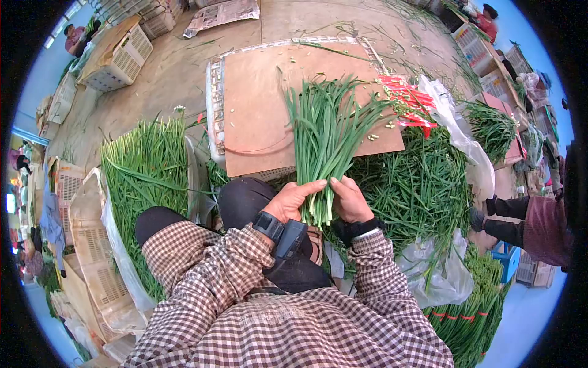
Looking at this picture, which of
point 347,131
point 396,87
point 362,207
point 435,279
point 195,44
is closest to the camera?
point 362,207

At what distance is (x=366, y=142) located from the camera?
17.02 inches

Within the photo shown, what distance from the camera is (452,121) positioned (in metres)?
0.453

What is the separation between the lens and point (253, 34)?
2.931ft

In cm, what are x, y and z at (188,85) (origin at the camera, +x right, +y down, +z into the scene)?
(-60.6, -60.0, 85.4)

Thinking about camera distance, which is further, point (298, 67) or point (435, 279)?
point (435, 279)

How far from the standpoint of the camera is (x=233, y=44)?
0.881m

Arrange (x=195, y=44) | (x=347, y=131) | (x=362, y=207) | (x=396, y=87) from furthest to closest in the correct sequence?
(x=195, y=44)
(x=396, y=87)
(x=347, y=131)
(x=362, y=207)

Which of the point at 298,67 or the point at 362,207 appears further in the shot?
the point at 298,67

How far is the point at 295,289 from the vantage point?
0.362m

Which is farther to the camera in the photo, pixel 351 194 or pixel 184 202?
pixel 184 202

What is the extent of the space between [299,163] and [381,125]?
0.841ft

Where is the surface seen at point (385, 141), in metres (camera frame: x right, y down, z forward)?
(0.239, -0.123, 0.435)

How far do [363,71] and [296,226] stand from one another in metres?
0.488

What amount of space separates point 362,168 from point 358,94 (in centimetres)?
27.2

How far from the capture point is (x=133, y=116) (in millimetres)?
828

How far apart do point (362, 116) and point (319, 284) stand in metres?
0.419

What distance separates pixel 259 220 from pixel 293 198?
0.071 metres

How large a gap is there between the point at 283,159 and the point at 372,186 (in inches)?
13.91

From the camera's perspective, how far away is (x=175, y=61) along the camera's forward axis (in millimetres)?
860

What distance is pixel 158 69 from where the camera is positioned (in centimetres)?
83.9

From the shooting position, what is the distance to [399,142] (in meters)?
0.436

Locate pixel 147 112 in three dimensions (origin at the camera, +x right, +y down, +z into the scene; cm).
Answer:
(-90.0, -47.1, 83.2)
